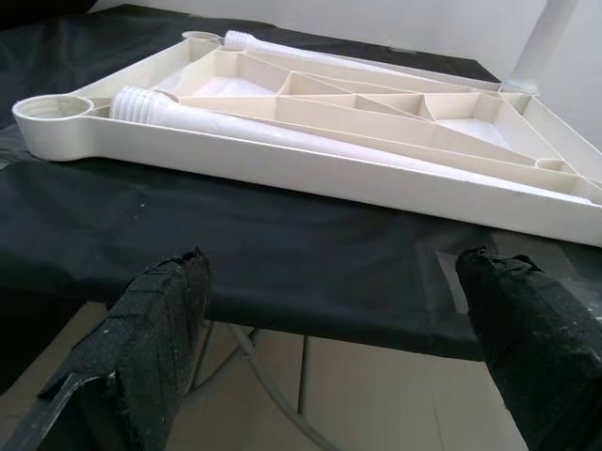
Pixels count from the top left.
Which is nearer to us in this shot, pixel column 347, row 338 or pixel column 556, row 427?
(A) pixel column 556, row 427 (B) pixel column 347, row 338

(A) pixel column 556, row 427

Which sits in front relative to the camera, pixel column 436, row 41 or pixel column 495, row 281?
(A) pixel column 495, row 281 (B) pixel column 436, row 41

(A) pixel column 495, row 281

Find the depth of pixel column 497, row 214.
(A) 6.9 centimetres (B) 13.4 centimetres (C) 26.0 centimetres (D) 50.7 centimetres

(C) 26.0 centimetres

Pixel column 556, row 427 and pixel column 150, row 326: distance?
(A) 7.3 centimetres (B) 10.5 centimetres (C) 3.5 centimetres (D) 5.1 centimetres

(A) 7.3 centimetres

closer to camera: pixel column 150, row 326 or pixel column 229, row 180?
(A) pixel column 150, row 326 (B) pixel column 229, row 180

(A) pixel column 150, row 326

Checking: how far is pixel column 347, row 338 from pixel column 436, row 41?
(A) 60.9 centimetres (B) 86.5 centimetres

(B) 86.5 centimetres

